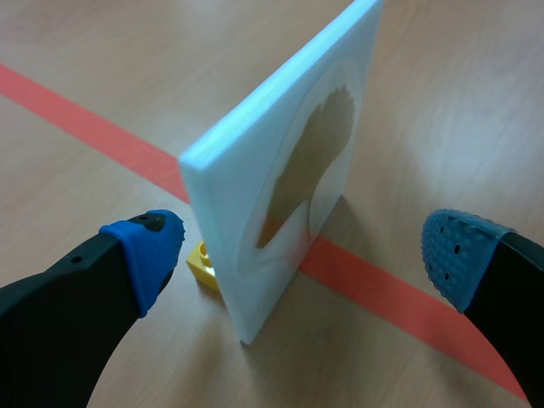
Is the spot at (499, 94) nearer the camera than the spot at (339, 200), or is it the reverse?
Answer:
spot at (339, 200)
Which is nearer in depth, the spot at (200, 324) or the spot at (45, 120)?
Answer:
spot at (200, 324)
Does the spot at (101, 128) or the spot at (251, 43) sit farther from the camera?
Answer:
spot at (251, 43)
